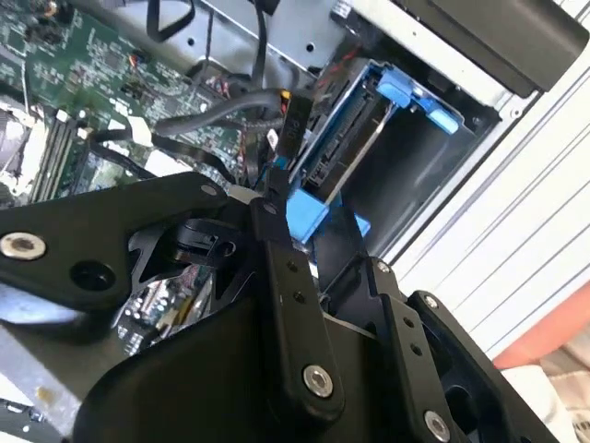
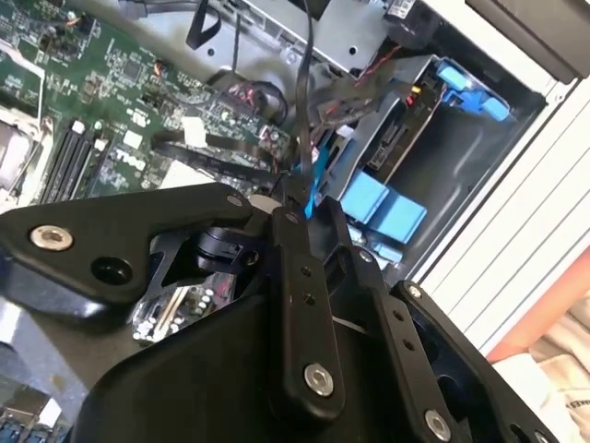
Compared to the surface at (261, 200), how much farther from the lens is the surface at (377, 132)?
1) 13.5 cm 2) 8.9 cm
2
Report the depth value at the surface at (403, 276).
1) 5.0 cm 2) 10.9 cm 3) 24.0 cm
3
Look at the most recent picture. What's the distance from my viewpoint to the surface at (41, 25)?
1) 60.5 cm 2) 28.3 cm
2
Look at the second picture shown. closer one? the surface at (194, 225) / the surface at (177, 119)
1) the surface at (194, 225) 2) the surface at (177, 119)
1
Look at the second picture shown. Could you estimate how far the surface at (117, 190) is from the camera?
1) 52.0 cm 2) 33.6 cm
2
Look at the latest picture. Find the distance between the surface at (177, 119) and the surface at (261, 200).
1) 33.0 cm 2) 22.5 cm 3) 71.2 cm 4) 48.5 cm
2
